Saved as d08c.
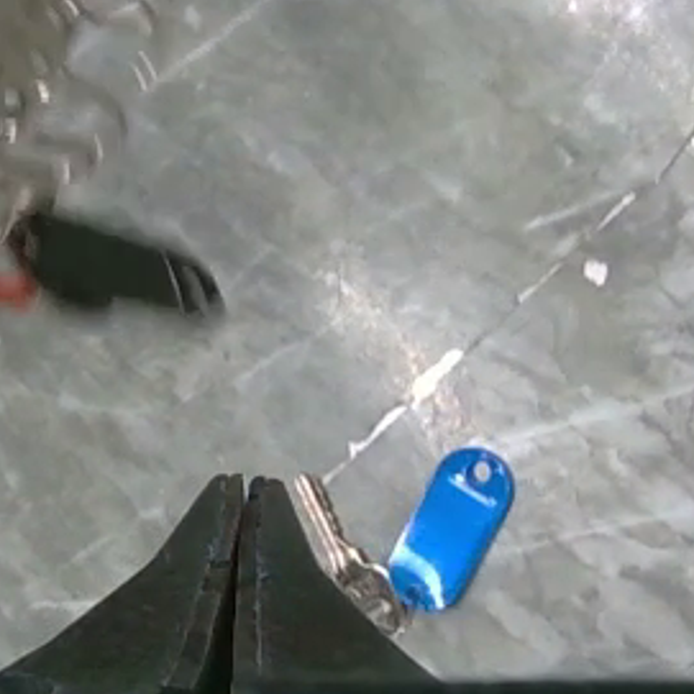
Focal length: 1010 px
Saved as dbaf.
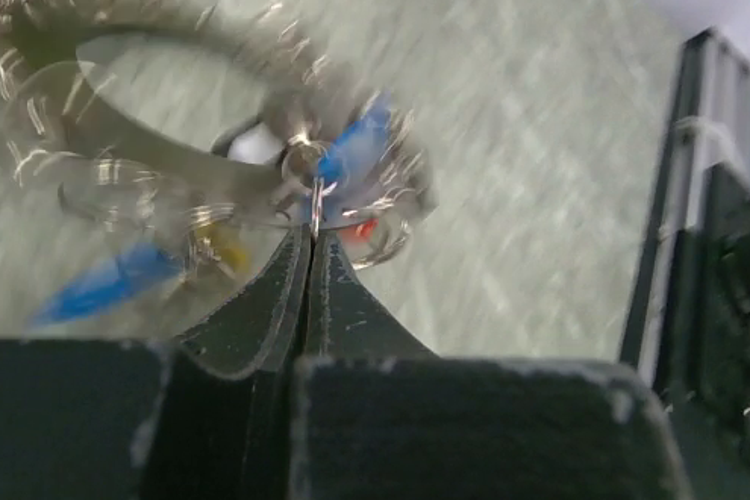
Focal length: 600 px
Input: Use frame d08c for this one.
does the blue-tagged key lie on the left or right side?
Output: right
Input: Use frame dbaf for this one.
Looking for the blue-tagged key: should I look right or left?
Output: left
